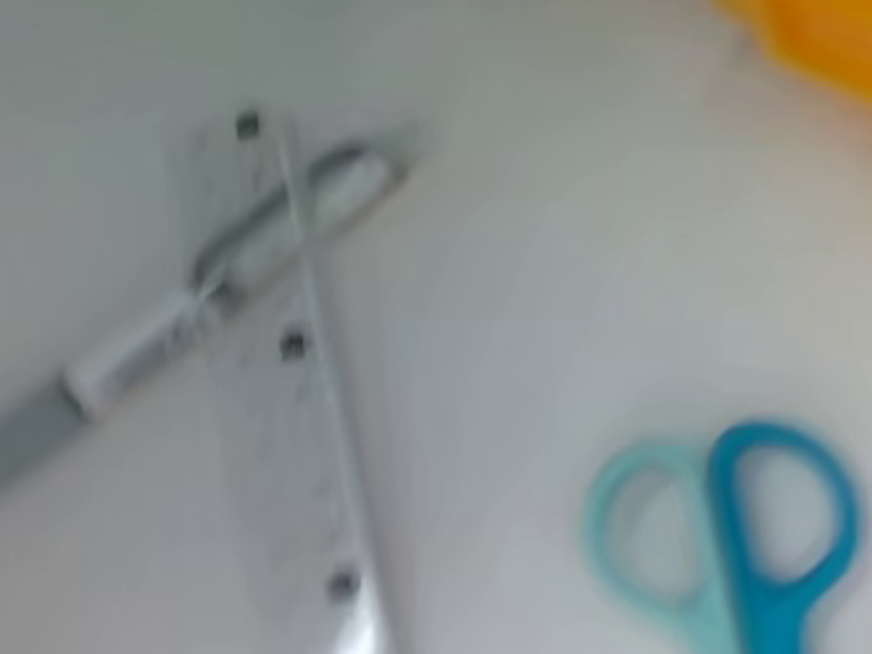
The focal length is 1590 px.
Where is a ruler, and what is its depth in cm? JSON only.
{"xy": [275, 359], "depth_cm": 33.7}
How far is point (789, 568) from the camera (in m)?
0.306
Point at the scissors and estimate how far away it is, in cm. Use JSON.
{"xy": [744, 615], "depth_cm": 29.7}
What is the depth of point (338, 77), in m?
0.360
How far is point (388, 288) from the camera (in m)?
0.339
